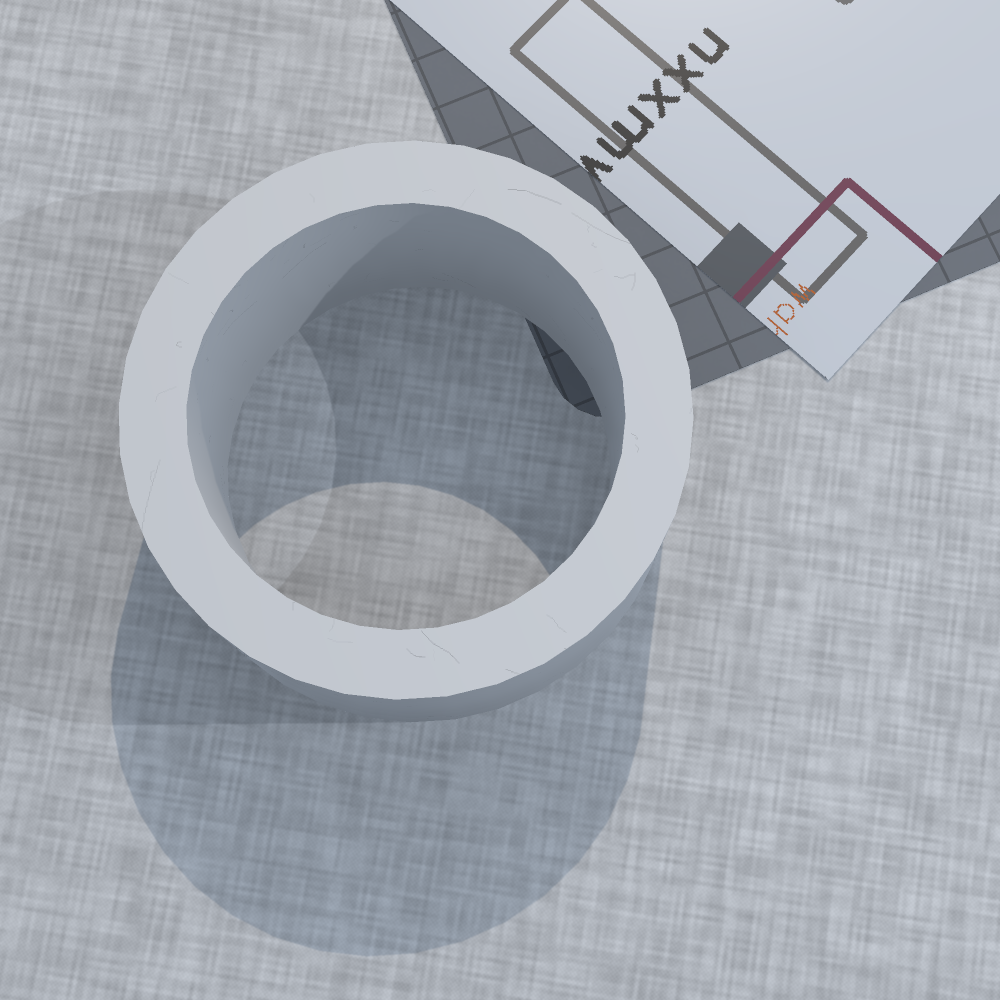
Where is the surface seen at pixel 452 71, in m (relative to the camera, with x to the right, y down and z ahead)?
(-0.010, -0.089, 0.385)

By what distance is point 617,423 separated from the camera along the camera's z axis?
0.34 meters

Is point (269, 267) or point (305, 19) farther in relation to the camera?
point (305, 19)

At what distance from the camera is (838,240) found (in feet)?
1.24

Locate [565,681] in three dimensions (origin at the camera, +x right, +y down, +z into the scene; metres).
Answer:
(0.013, 0.035, 0.361)

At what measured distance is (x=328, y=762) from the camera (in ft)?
1.17

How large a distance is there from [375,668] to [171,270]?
7.9 centimetres

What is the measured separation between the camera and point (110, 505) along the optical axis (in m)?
0.37

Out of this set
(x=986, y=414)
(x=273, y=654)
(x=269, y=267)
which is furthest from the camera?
(x=986, y=414)

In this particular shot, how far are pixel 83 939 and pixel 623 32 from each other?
211 mm

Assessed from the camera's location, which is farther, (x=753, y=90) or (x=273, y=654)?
(x=753, y=90)

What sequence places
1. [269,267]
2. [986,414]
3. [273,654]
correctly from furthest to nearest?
[986,414] > [269,267] > [273,654]

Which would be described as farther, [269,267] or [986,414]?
[986,414]

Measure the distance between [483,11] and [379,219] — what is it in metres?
0.07

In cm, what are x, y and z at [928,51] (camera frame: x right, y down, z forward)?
(8.9, -9.3, 38.5)

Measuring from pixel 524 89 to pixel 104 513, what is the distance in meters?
0.12

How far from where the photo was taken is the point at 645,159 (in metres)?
0.38

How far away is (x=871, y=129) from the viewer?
38.2 cm

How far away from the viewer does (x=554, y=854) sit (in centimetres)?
35.4

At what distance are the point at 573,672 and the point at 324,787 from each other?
5.3 centimetres

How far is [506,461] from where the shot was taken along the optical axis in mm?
369

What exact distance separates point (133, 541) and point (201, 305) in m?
0.06

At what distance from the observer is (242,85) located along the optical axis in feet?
1.26
